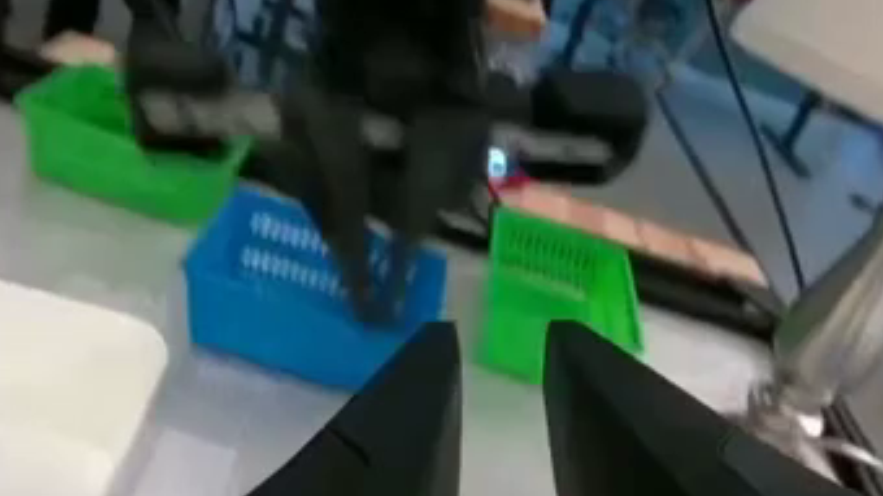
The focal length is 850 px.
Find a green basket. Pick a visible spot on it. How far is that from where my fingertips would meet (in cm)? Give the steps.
Where the fingertips would meet: at (527, 374), depth ~ 10.9 cm
Green basket: at (92, 159), depth ~ 60.2 cm
Forward = object depth - fingertip depth = 60.2 - 10.9 = 49.3 cm
Right of the fingertips ~ -26.1 cm
Down from the fingertips ~ -6.8 cm
Total distance = sqrt(forward**2 + right**2 + down**2) = sqrt(49.3**2 + (-26.1)**2 + (-6.8)**2) = 56.2 cm
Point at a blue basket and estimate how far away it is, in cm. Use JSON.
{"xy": [271, 315], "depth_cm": 49.1}
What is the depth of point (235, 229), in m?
0.579
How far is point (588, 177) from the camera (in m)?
0.323
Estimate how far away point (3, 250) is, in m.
0.533
